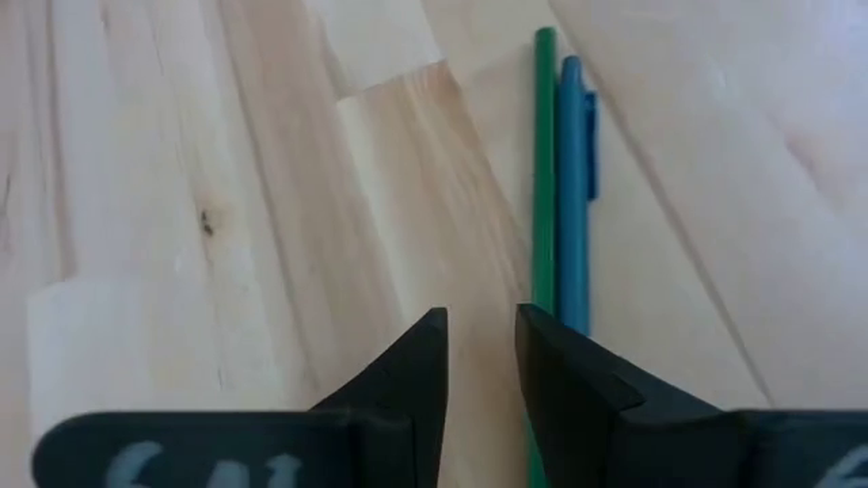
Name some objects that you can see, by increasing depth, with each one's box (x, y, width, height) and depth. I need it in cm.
blue pen: [557, 56, 40, 279], 13.5 cm
green stick: [528, 27, 28, 461], 13.8 cm

